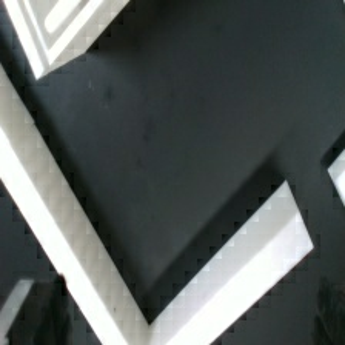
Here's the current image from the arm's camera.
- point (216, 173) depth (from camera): 0.200 meters.
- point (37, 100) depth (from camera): 0.201 meters.
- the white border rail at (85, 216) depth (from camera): 0.219 meters.
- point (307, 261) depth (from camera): 0.209 meters.
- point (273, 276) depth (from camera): 0.180 meters.
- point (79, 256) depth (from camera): 0.202 meters.
